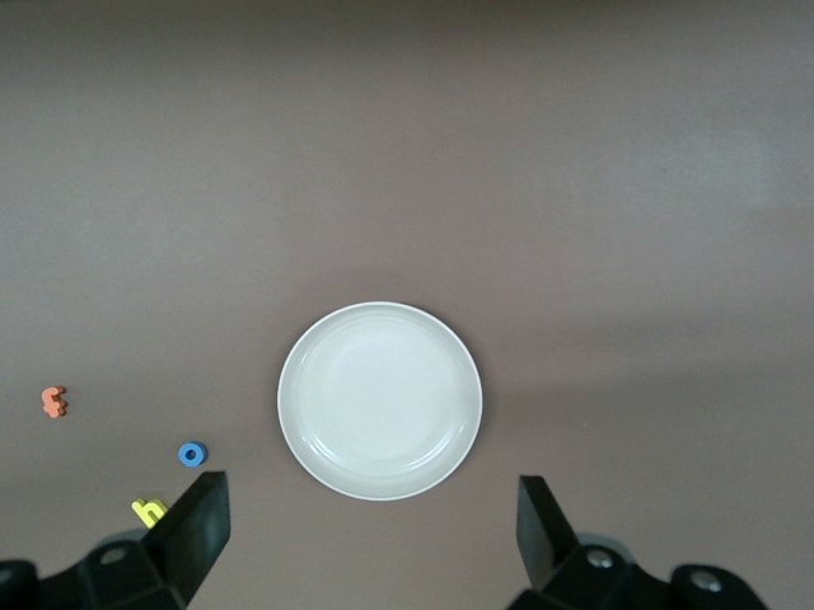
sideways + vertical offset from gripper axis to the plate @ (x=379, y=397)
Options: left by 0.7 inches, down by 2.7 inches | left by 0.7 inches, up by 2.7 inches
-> left by 0.7 inches, down by 2.7 inches
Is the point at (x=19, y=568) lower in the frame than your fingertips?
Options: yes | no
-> yes
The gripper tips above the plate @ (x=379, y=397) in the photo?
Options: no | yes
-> no
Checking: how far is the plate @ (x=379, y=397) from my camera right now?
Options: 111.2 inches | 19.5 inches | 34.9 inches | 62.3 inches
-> 19.5 inches
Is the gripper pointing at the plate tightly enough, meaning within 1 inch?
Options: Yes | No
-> No
